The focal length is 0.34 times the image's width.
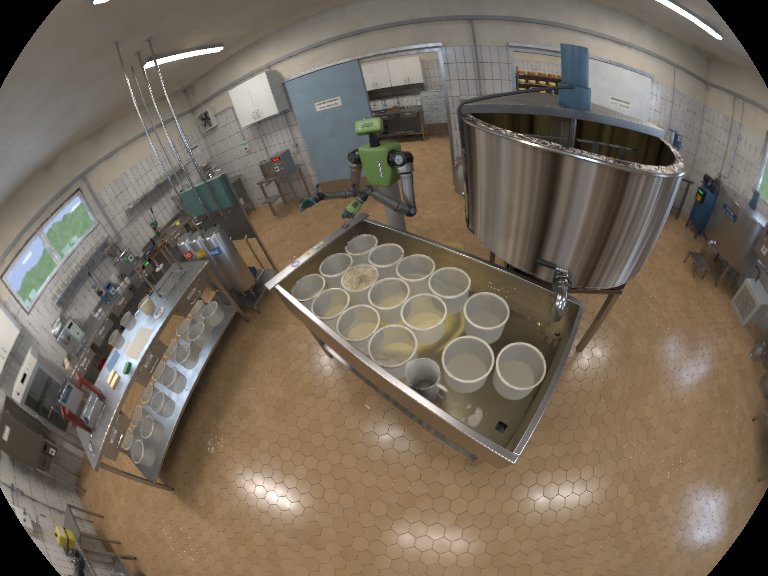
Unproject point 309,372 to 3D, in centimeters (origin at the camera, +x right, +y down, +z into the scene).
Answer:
(-61.7, 70.0, 202.7)

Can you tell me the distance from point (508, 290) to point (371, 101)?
689.0cm

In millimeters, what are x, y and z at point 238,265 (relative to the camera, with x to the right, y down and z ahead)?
(-1465, -227, 2343)

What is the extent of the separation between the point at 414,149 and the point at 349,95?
2.817m

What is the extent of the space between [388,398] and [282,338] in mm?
1295

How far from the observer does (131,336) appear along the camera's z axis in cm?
150.8

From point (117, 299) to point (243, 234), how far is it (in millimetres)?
2092

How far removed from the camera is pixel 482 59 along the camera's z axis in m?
2.280

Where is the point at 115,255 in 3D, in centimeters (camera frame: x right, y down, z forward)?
(-385.5, -46.7, 229.8)

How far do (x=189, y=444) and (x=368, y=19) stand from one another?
523.9 centimetres

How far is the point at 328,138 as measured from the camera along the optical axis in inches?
139.93

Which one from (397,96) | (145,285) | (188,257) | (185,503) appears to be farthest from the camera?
(397,96)

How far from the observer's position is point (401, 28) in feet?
7.124

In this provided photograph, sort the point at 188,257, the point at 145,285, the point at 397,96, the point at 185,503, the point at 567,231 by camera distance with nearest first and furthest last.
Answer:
the point at 567,231 < the point at 185,503 < the point at 188,257 < the point at 145,285 < the point at 397,96

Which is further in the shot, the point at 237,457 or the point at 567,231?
the point at 237,457

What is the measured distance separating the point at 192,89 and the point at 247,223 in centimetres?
381.8

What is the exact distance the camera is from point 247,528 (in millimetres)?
1120

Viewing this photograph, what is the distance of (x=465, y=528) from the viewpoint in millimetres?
1025

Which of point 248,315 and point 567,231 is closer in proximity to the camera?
point 567,231

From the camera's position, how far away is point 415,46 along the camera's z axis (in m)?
2.300

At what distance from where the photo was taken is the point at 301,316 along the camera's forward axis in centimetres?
141.8

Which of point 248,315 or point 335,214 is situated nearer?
point 248,315

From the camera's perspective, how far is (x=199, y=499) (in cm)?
125.5
